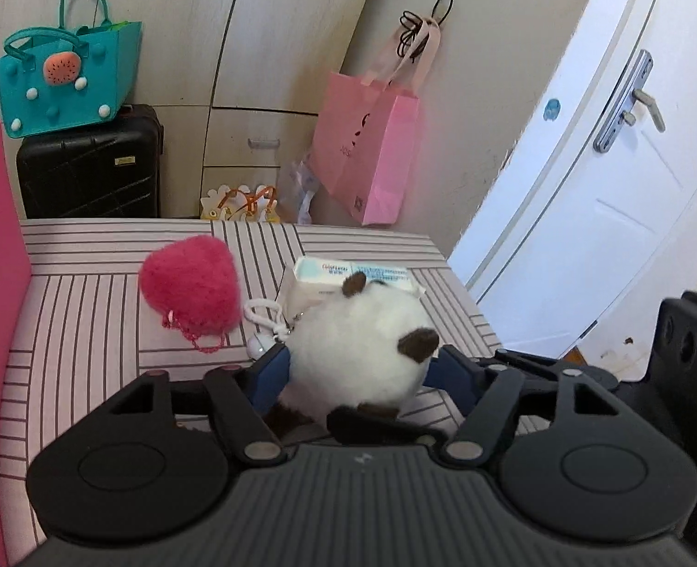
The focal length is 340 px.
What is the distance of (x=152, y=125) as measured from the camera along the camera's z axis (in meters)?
0.609

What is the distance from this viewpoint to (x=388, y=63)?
0.618m

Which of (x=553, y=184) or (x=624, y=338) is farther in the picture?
(x=624, y=338)

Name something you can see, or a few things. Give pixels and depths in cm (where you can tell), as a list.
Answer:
- fuzzy pink heart [191, 290]: 17.3 cm
- striped table [80, 309]: 16.5 cm
- black suitcase [89, 165]: 53.2 cm
- teal bag [66, 82]
- round white plush toy [357, 350]: 14.1 cm
- tissue pack [320, 274]: 20.1 cm

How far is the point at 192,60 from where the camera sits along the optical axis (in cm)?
65.8

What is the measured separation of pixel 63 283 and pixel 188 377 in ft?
0.370

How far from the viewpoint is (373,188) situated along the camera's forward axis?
2.015 feet

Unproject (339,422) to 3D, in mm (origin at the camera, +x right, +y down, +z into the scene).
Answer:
(-4, 60, 140)

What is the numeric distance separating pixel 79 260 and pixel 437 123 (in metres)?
0.572

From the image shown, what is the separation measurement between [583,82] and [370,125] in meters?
0.401

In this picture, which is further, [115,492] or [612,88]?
[612,88]

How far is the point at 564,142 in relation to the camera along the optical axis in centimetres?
42.6

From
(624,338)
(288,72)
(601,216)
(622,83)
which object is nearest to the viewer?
(622,83)

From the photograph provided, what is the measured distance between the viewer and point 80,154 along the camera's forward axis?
0.504 m

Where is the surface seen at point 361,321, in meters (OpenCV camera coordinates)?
(0.005, 0.016, 0.144)

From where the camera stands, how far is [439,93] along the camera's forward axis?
1.781ft

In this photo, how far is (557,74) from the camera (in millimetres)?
337

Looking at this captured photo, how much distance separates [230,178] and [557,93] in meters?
0.901
